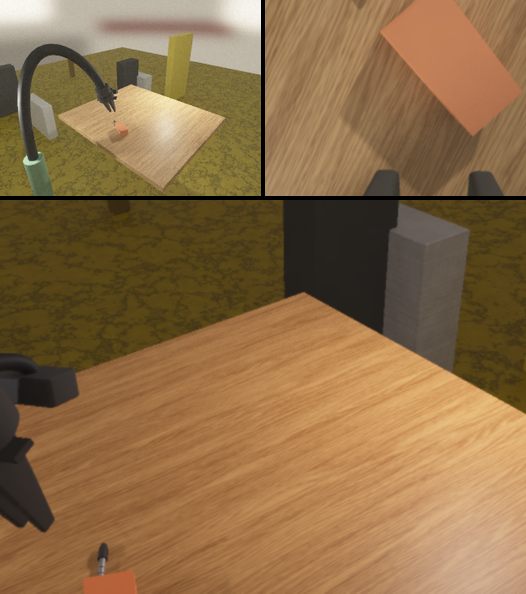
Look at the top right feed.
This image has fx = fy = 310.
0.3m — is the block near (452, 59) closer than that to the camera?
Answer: Yep.
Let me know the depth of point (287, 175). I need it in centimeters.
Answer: 23.7
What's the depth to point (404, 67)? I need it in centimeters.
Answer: 22.8
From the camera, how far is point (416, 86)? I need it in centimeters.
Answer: 23.2
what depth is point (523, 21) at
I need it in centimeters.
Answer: 22.9
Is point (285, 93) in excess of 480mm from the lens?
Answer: Nope.
